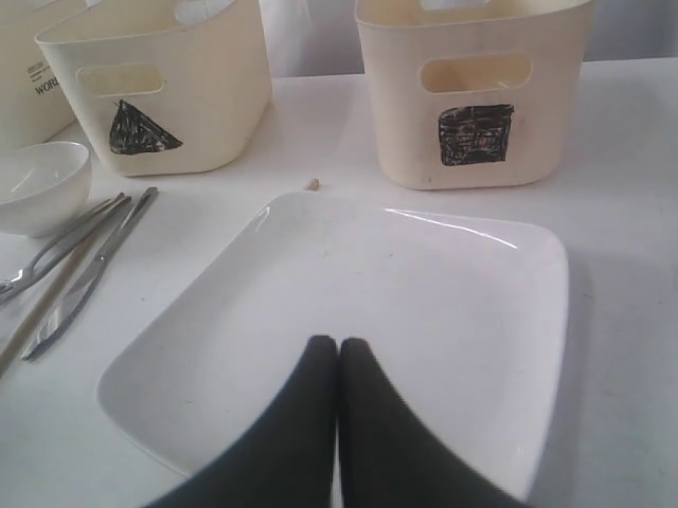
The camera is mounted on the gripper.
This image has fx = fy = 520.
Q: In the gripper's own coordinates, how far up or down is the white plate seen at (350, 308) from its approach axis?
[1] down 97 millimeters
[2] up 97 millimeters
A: 1
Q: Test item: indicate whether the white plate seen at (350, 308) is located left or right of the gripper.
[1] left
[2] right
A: 2
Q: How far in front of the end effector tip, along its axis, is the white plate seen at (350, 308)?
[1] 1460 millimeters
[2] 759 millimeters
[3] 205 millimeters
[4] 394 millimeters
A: 3
